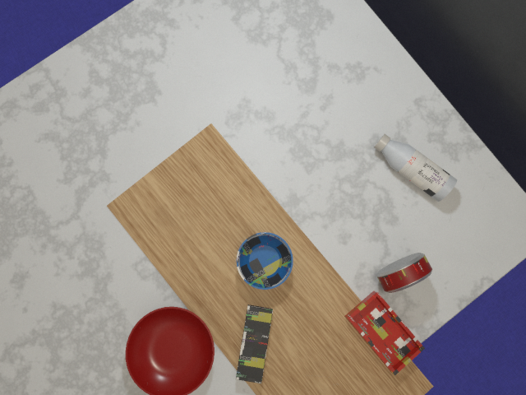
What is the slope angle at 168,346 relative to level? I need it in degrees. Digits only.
0
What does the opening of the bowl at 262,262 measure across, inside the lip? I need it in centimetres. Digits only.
8.8
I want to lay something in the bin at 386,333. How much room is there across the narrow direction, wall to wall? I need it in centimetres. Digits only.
5.6
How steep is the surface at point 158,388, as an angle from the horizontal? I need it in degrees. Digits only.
51
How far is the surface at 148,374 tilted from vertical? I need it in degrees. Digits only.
50
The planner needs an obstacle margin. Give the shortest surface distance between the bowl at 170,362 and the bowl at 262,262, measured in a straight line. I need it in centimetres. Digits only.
9.4
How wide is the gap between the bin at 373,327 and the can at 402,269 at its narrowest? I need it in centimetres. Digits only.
1.0
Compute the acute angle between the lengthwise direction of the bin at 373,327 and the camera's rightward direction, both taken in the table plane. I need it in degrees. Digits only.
51
